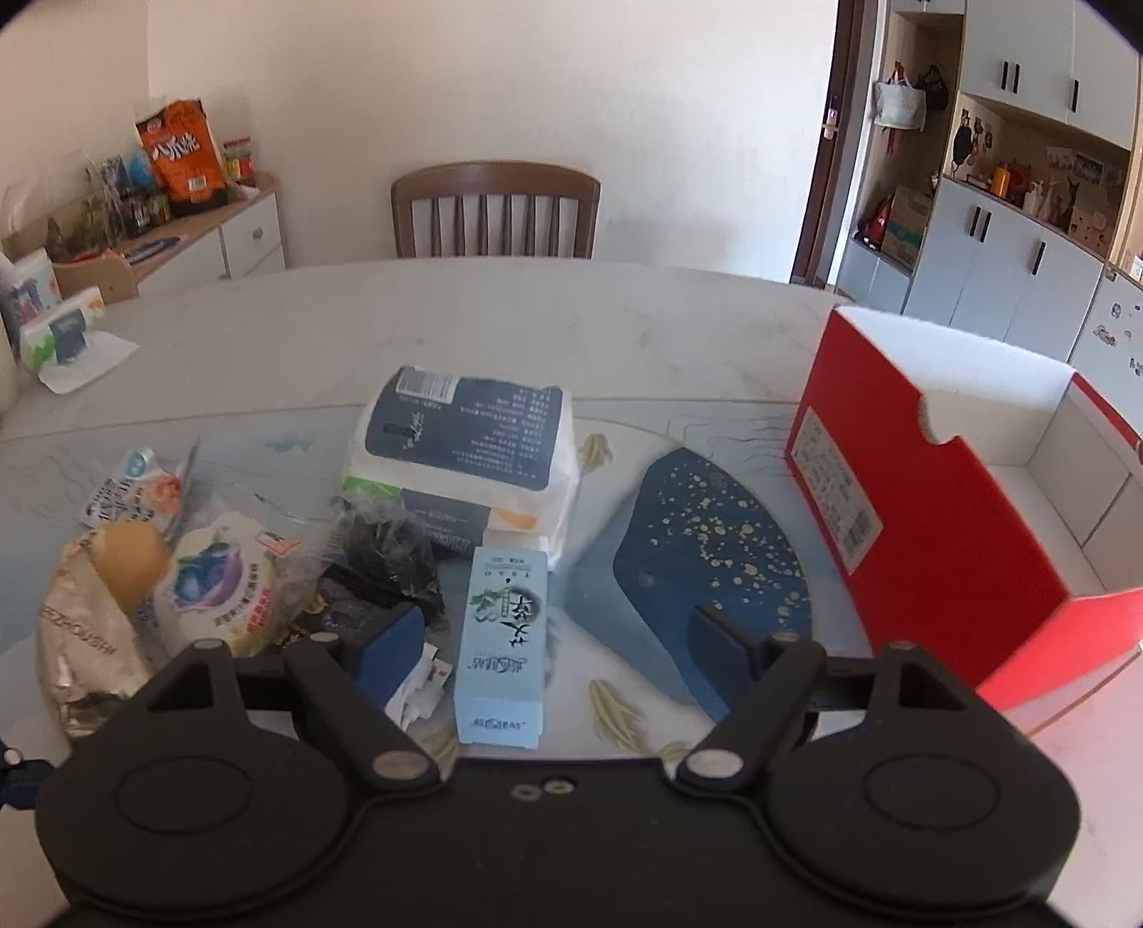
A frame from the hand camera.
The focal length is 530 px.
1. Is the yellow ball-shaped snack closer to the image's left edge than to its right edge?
Yes
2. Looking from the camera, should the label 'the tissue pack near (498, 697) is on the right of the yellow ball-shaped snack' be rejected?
No
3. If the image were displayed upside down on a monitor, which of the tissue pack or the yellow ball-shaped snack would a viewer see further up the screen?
The tissue pack
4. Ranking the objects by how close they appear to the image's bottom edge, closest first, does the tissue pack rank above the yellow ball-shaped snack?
Yes
